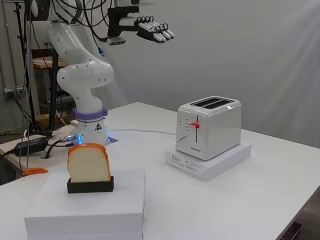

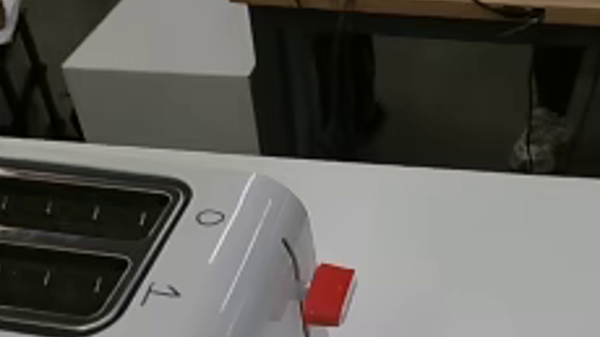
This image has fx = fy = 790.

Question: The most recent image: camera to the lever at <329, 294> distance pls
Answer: Looks like 393 mm.

